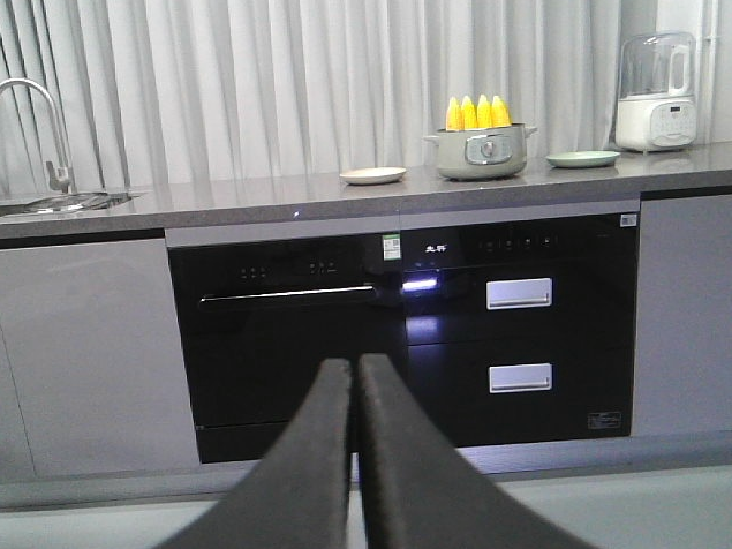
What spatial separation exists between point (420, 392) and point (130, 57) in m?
1.451

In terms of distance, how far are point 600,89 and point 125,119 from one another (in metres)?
1.618

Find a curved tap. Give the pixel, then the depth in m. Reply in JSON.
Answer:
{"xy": [59, 138], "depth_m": 1.855}

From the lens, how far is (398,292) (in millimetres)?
1465

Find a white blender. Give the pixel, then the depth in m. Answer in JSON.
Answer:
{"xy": [656, 91], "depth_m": 1.825}

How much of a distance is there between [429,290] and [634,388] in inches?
24.33

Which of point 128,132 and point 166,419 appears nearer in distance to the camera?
point 166,419

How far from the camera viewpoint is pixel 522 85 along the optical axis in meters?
1.932

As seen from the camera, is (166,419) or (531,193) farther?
(166,419)

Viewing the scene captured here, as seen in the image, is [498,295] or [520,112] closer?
[498,295]

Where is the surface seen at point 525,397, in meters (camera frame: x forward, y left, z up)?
(1.566, -0.425, -0.329)

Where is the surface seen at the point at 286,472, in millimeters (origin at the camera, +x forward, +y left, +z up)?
(76, 10, -26)

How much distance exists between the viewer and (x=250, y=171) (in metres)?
1.991

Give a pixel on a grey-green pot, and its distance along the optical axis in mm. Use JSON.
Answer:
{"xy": [482, 153], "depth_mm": 1446}

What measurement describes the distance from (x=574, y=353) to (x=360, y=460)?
153.0 centimetres

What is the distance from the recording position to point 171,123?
6.398 ft

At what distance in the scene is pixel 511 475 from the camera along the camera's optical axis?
64.30 inches

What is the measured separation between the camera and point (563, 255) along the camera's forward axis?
1448mm

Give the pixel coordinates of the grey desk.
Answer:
(227, 201)

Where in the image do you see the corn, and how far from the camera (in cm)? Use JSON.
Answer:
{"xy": [478, 111], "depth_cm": 161.0}

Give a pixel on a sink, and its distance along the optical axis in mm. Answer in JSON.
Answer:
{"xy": [66, 203], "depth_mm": 1639}

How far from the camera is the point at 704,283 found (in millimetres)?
1471

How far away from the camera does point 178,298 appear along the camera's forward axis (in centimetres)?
145.0
